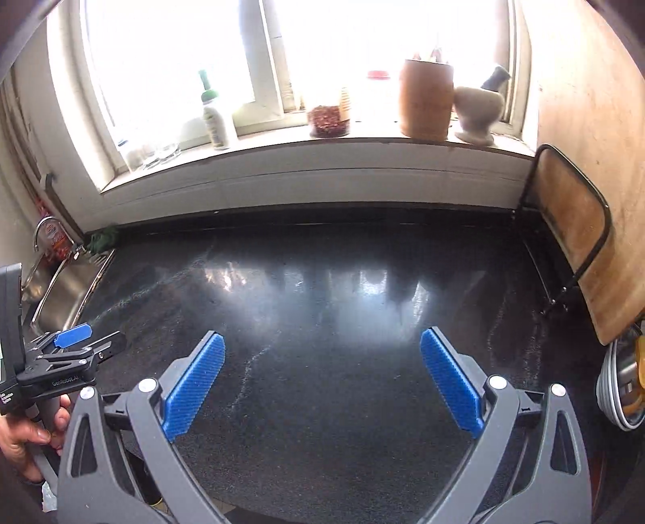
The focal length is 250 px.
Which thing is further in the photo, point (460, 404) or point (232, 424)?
point (232, 424)

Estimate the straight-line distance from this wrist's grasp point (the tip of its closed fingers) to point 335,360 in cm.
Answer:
20.3

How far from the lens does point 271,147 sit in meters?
0.396

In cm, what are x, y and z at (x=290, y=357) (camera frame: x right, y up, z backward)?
(-4.8, -12.8, -31.9)

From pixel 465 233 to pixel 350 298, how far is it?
27.3 centimetres

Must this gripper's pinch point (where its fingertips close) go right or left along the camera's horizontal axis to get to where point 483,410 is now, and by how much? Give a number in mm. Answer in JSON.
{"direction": "right", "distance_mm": 50}

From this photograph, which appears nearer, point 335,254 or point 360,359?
point 360,359

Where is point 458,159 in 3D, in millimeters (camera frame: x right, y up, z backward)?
(235, 185, -362)

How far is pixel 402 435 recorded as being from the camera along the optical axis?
0.759 feet

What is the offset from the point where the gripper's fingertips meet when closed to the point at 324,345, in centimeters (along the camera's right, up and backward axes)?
(-0.1, -7.5, -19.8)

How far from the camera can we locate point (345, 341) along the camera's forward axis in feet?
1.076

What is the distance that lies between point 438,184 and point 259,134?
367 mm

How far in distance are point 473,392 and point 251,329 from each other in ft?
1.105

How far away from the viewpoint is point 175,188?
1.565 ft

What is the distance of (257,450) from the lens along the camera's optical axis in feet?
0.765

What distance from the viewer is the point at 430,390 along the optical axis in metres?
0.263

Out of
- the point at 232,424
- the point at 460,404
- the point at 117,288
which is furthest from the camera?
the point at 117,288

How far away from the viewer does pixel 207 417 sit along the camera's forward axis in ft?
0.864

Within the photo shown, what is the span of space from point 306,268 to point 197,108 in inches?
16.93

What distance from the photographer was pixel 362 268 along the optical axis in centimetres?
41.1

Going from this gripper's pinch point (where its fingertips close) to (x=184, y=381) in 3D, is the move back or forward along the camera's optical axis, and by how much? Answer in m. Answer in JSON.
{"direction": "back", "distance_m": 0.056}

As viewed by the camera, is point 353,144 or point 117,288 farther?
point 117,288

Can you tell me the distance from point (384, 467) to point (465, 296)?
0.278 metres

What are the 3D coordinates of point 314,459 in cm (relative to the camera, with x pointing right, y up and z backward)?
(-1.2, -23.0, -22.4)

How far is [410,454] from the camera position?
8.35 inches

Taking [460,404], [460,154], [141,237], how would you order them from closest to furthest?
[460,404]
[460,154]
[141,237]

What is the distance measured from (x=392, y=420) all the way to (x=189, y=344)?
0.322 m
